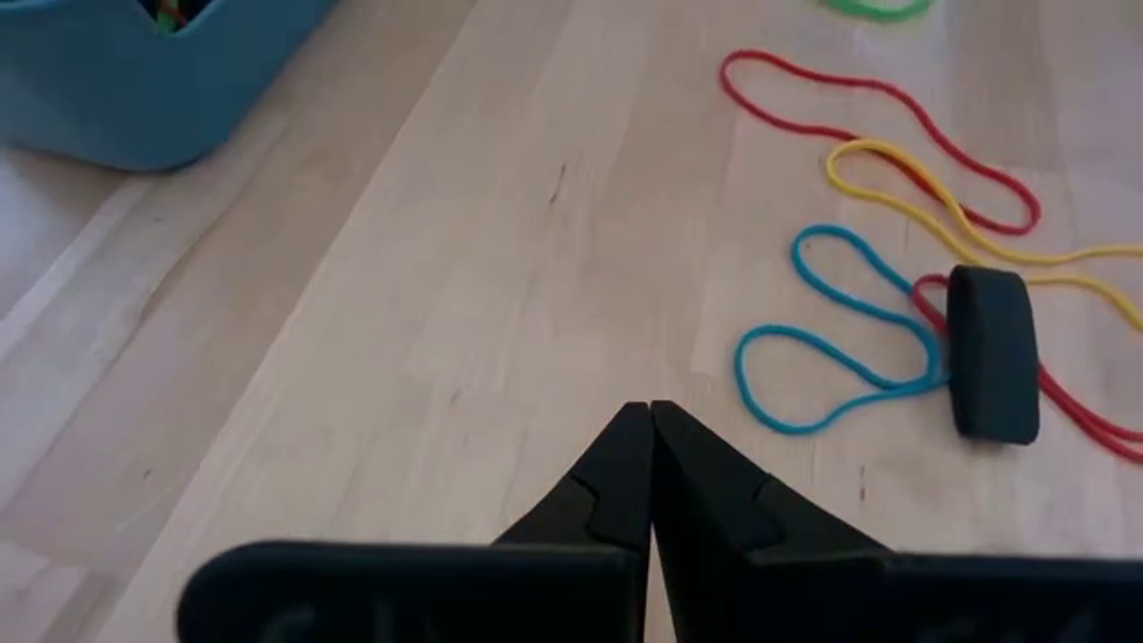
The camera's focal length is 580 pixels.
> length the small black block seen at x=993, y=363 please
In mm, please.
57 millimeters
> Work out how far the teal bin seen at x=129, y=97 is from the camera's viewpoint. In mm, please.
195 millimeters
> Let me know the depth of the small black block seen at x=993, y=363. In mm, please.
184 millimeters
